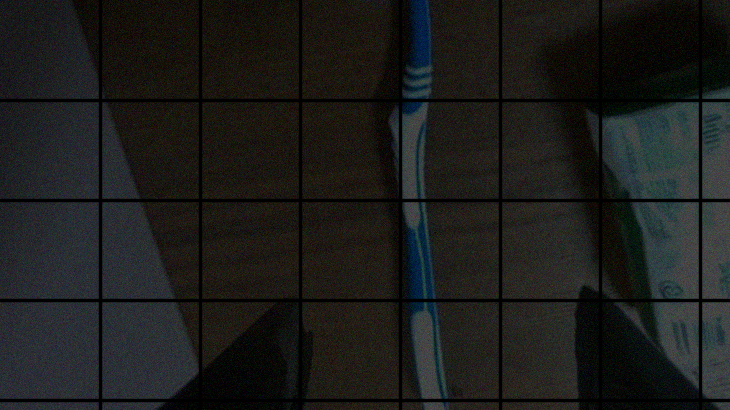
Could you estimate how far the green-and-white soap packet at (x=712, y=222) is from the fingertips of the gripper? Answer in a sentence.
The green-and-white soap packet at (x=712, y=222) is located 10.6 cm from the end effector's fingertips.
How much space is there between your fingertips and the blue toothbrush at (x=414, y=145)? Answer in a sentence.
Distance from the claw tips to the blue toothbrush at (x=414, y=145) is estimated at 8.1 cm.
